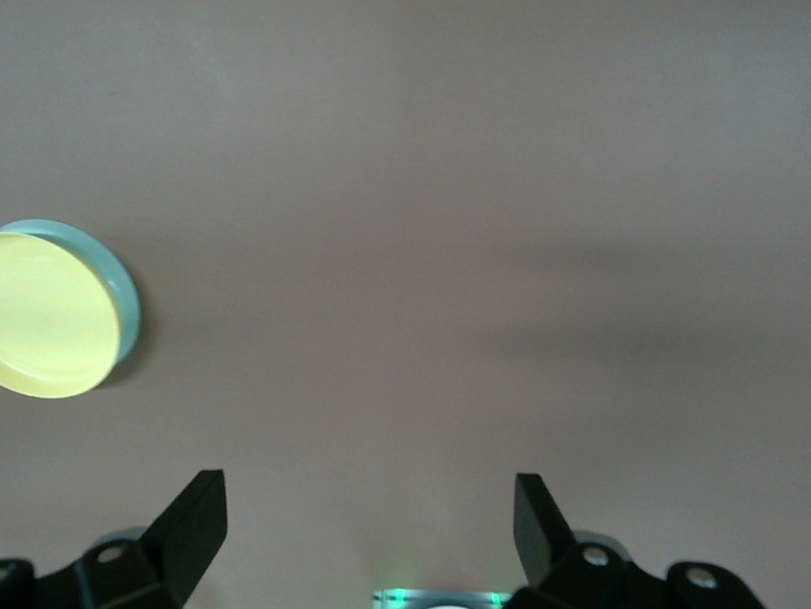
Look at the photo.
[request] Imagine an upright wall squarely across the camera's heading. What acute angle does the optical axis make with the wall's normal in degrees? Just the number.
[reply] 73
